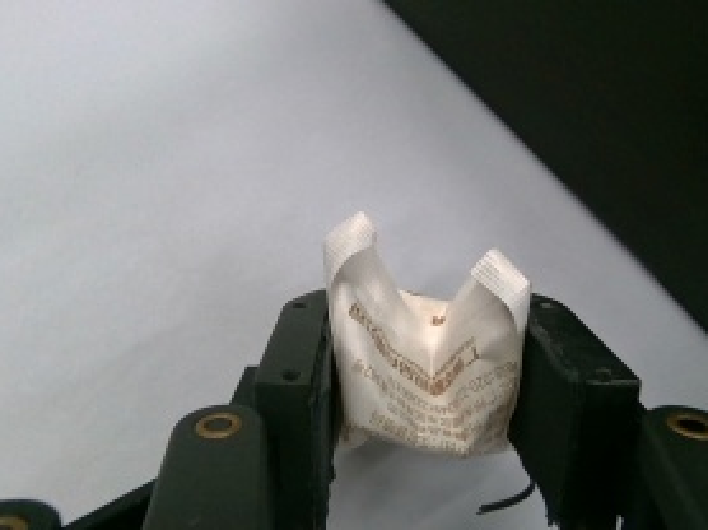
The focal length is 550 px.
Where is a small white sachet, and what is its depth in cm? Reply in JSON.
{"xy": [421, 370], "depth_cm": 8.9}
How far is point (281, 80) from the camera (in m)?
0.137
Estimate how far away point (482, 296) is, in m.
0.087
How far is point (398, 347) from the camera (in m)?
0.088
